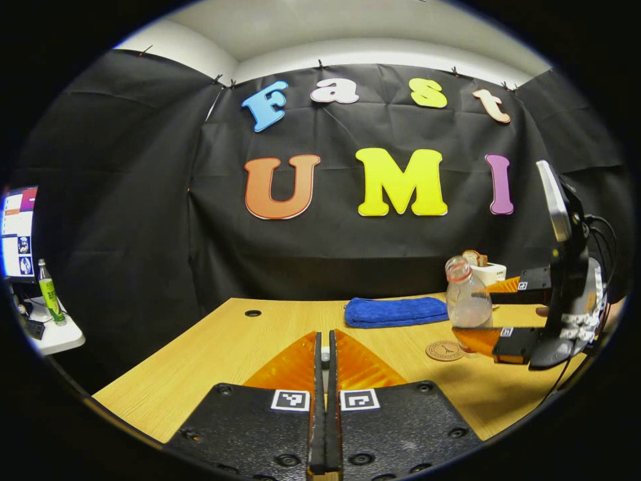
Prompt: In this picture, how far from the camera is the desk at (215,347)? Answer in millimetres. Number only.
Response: 353

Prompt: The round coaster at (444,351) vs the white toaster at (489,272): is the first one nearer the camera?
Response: Yes.

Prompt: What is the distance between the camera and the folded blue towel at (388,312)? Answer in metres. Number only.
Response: 0.518

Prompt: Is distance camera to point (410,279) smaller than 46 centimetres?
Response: No.

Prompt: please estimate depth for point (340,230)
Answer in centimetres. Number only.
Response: 69.1

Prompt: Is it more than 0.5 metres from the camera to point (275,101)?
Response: Yes.

